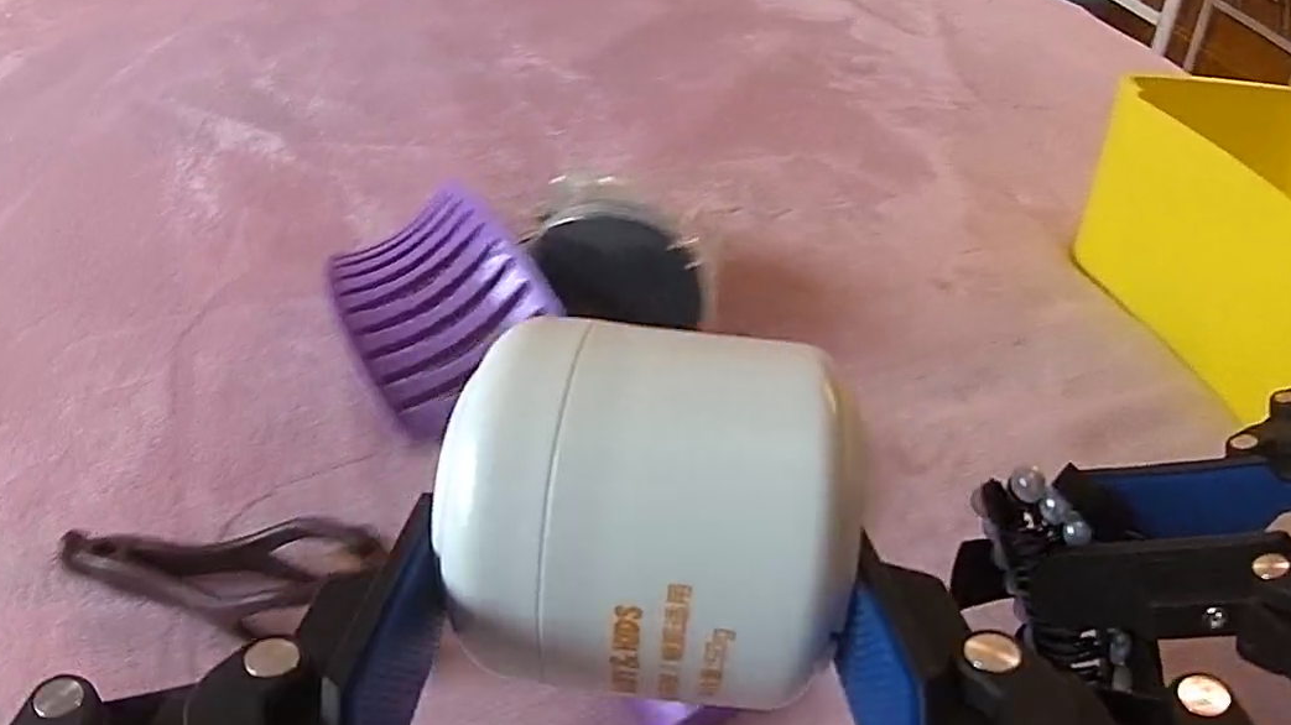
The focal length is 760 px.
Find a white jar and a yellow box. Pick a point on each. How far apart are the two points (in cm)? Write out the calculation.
White jar: at (647, 506), depth: about 9.5 cm
Yellow box: at (1239, 210), depth: about 28.4 cm
Offset across the image: about 30.9 cm
Depth offset = 28.4 - 9.5 = 18.9 cm
Straight-line distance = sqrt(offset across the image^2 + depth offset^2) = sqrt(30.9^2 + 18.9^2) = 36.2 cm
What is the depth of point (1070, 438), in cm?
27.3
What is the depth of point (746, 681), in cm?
9.6
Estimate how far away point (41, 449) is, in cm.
23.9
